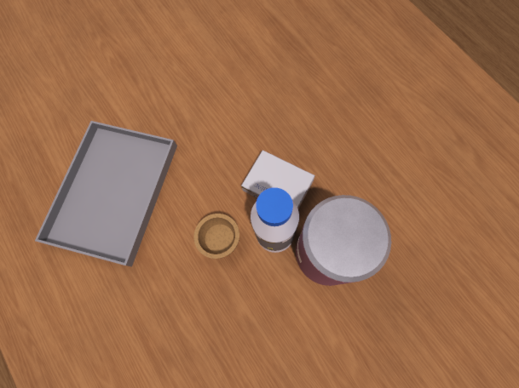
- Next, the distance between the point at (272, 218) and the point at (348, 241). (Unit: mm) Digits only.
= 66
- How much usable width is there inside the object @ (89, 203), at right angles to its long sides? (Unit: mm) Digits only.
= 106
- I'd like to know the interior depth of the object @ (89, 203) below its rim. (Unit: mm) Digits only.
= 13
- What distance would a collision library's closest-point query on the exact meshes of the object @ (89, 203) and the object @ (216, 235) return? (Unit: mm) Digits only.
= 64
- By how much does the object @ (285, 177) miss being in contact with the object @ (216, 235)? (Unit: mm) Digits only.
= 39
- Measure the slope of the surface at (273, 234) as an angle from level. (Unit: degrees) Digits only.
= 69
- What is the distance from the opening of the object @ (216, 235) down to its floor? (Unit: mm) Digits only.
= 17
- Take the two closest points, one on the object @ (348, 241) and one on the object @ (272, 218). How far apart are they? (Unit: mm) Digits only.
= 5
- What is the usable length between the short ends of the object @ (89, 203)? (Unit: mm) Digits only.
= 154
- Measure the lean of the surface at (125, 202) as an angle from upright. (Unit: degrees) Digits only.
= 90
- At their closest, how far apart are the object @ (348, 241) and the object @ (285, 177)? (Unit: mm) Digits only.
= 20
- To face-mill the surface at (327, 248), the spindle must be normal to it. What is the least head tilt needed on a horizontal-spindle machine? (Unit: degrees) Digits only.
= 90
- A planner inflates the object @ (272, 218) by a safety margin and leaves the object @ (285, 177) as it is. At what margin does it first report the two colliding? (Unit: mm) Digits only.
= 6
